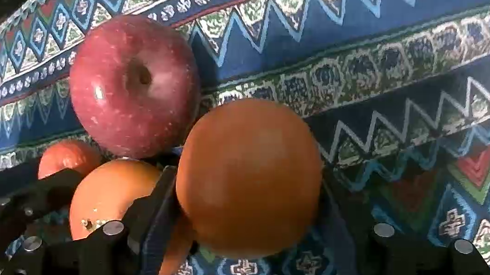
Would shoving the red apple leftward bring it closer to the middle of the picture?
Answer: No.
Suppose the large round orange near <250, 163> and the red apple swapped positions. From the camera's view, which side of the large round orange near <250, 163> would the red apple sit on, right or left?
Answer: Right.
